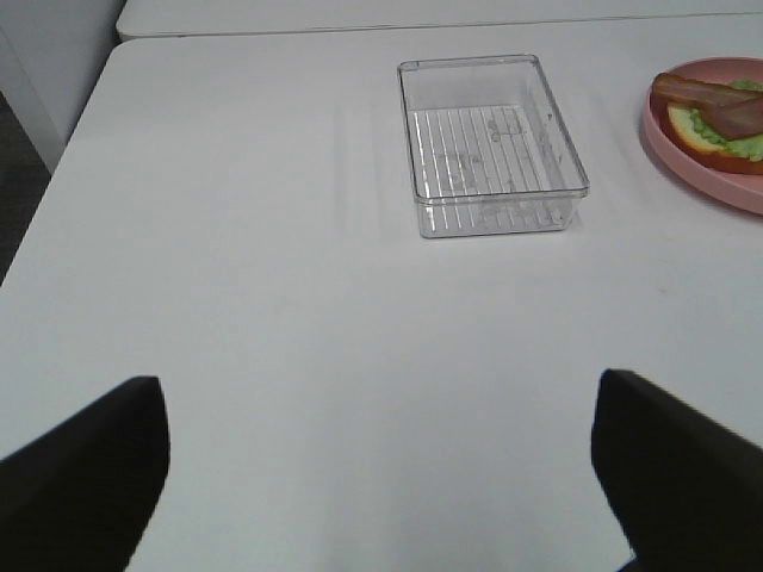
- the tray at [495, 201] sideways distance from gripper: 9 cm to the right
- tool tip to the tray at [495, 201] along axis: 34 cm
